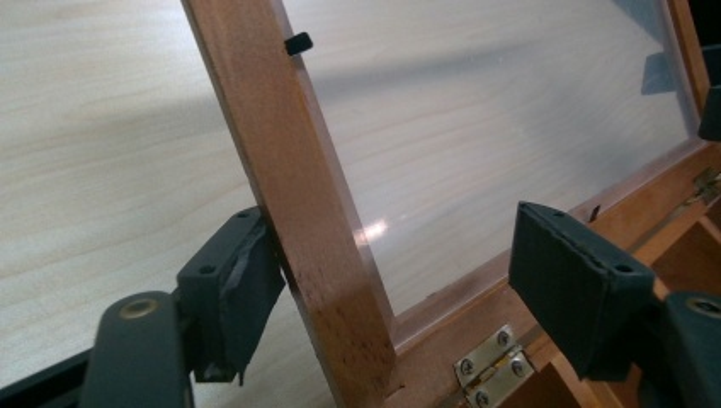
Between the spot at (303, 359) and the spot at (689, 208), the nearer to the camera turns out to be the spot at (303, 359).
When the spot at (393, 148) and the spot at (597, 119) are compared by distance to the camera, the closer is the spot at (393, 148).
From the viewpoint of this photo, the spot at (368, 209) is 18.0 cm away.
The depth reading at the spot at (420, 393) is 8.5 cm.
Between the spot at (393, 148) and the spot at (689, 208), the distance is 14.3 cm.
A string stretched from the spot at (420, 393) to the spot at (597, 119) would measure 29.5 cm.
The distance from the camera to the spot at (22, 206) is 13.3 cm.
